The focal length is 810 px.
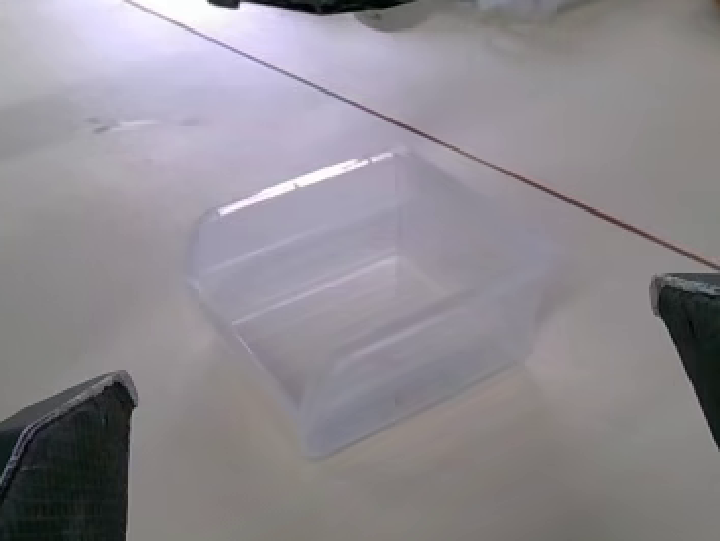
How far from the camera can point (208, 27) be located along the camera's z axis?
555 millimetres

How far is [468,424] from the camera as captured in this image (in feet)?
0.786

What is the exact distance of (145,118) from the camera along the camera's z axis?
43.2 centimetres

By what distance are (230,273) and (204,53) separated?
263 mm

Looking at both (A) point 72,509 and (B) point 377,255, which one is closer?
(A) point 72,509

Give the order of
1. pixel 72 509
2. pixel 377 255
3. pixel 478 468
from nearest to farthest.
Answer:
pixel 72 509 → pixel 478 468 → pixel 377 255

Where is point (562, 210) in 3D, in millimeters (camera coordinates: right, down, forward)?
(85, -25, 340)

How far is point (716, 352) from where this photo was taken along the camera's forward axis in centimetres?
8.6

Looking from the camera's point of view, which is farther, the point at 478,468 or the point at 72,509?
the point at 478,468

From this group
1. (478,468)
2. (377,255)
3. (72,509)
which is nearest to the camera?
(72,509)

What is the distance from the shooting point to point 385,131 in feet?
1.338

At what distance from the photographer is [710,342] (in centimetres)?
8.8

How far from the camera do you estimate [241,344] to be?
0.876ft

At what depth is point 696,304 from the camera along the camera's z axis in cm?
9.2

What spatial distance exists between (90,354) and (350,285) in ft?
0.313

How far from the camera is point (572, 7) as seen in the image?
0.550 m

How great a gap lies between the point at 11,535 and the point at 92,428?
0.073 feet

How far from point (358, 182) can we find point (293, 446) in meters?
0.144

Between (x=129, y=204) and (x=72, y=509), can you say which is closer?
(x=72, y=509)

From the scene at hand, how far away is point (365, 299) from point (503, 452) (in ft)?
0.264

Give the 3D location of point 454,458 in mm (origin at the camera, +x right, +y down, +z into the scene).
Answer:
(28, 55, 229)

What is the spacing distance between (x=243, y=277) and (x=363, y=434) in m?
0.088

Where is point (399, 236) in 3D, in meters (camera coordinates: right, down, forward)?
(0.016, -0.013, 0.318)
